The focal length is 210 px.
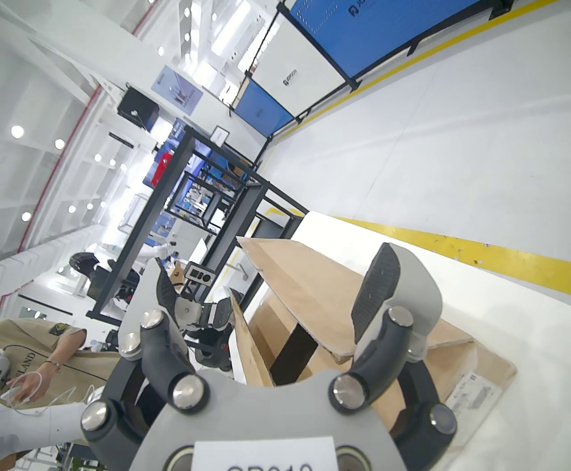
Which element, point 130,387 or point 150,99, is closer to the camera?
point 130,387

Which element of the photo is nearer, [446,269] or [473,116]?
[446,269]

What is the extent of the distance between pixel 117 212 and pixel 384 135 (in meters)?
5.40

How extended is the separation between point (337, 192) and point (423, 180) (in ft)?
2.31

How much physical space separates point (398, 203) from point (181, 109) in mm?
3994

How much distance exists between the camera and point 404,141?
1415 mm

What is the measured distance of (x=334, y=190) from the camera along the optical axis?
1.86m

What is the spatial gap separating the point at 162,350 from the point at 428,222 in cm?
125.1

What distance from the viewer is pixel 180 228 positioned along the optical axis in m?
3.18

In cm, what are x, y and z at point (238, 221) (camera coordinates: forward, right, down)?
(96.0, -17.2, -5.6)

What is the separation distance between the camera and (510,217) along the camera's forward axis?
0.76 meters

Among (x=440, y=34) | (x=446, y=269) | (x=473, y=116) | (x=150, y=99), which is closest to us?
(x=446, y=269)

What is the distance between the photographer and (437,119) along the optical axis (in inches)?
49.55

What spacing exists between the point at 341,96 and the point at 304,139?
70.9cm

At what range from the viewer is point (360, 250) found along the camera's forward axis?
500 millimetres

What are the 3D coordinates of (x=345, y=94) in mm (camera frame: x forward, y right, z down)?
(2606, 864, -1757)

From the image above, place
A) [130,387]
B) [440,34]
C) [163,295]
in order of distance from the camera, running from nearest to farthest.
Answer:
[130,387]
[163,295]
[440,34]

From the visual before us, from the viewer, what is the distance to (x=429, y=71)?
1498 mm

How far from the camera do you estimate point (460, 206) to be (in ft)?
3.09

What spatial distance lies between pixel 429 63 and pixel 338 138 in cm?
93.1

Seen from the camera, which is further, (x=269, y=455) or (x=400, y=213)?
(x=400, y=213)

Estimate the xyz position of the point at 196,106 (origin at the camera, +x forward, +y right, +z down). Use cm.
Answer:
(378.0, -144.4, -230.7)

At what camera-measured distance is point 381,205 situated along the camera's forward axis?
4.422 ft
